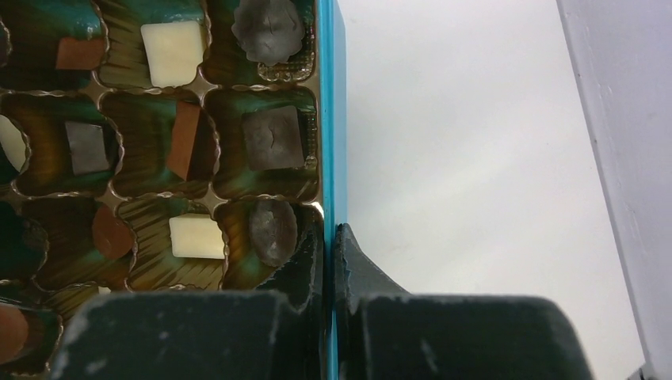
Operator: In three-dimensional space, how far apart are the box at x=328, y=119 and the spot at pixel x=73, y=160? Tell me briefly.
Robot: That's roughly 5.2 inches.
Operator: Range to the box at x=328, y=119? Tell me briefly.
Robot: Estimated at 4.7 inches.
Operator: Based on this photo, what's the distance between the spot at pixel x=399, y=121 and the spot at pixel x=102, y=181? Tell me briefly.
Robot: Close to 10.2 inches.
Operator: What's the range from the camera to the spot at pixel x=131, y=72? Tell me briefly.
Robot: Its depth is about 6.3 inches.
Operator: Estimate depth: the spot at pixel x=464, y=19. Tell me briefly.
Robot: Looks like 14.5 inches.
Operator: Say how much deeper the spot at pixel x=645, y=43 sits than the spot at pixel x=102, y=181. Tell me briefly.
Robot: 8.3 inches, approximately.
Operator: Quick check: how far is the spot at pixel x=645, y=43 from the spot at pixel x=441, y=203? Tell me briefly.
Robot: Roughly 11.5 inches.
